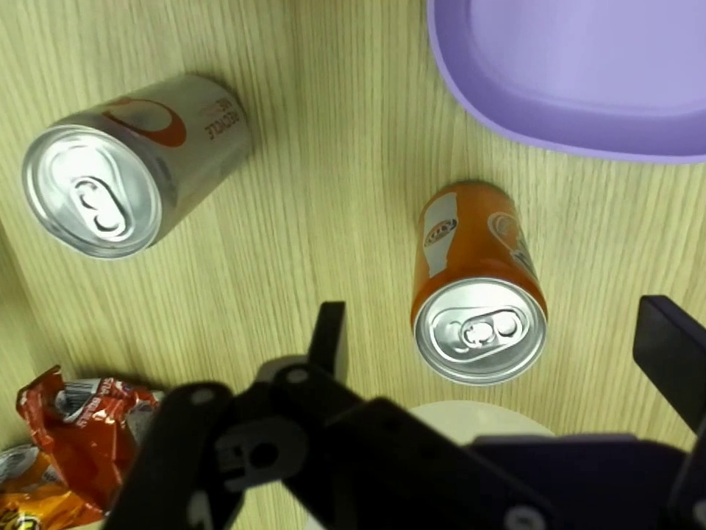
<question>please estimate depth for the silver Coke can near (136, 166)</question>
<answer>About 20.1 cm from the camera.</answer>
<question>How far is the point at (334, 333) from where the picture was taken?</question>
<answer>Its depth is about 13.8 cm.</answer>
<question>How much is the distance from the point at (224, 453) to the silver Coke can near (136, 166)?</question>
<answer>My estimate is 13.3 cm.</answer>
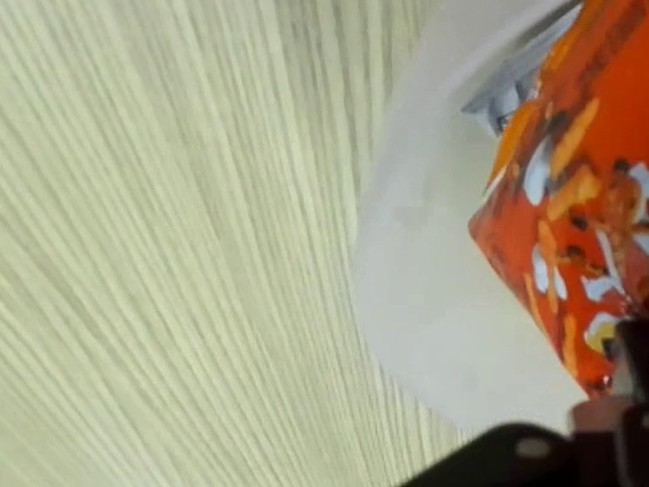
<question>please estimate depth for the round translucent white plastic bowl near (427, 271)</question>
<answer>About 19.8 cm from the camera.</answer>
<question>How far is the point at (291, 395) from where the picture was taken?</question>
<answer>Its depth is about 41.3 cm.</answer>
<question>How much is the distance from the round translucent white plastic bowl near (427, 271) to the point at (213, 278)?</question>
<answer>My estimate is 15.7 cm.</answer>
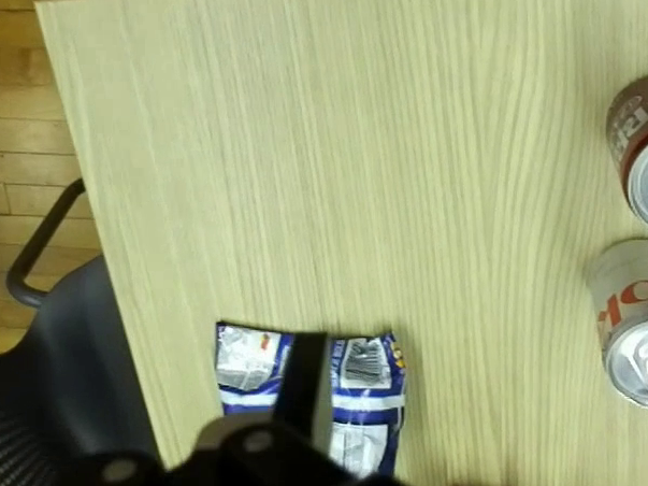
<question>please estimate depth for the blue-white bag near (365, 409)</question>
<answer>About 51.2 cm from the camera.</answer>
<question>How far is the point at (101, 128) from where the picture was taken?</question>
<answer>Its depth is about 52.3 cm.</answer>
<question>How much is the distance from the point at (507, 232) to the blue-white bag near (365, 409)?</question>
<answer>My estimate is 14.8 cm.</answer>
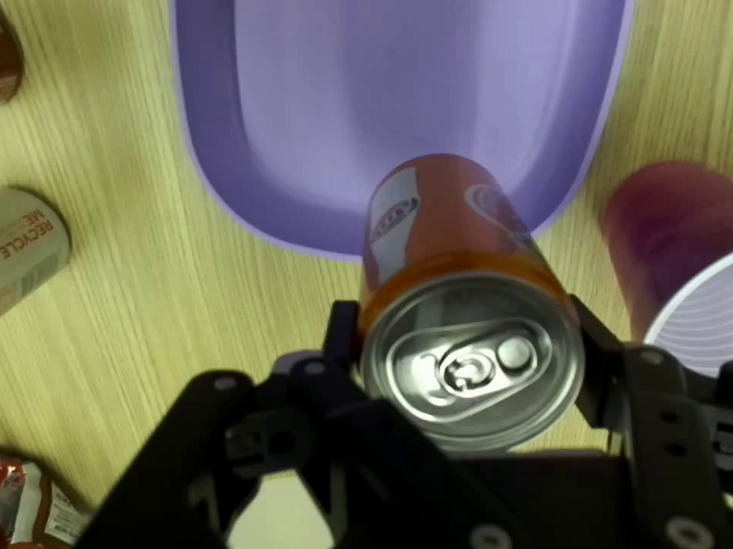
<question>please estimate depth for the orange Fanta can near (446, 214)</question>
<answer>About 16.0 cm from the camera.</answer>
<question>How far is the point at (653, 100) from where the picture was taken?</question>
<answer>Its depth is about 25.5 cm.</answer>
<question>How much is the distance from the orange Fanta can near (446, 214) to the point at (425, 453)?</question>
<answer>My estimate is 8.9 cm.</answer>
